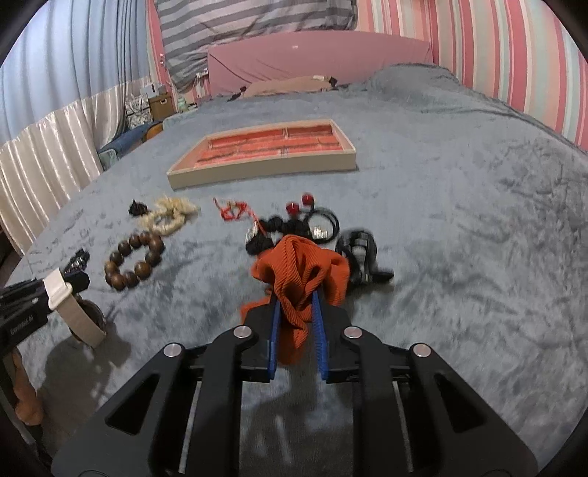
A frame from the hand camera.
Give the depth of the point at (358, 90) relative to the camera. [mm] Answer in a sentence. Seen from the camera, the point at (358, 90) lies at a depth of 1308 mm.
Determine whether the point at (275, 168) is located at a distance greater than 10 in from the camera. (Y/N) Y
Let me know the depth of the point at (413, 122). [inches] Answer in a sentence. From the viewpoint of this photo, the point at (413, 122) is 23.3 in away.
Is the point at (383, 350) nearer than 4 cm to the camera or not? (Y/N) N
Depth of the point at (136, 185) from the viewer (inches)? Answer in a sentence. The camera sees the point at (136, 185) at a depth of 16.8 in.
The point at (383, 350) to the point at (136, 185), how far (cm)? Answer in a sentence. Between the point at (383, 350) and the point at (136, 185), the distance is 55.6 cm.
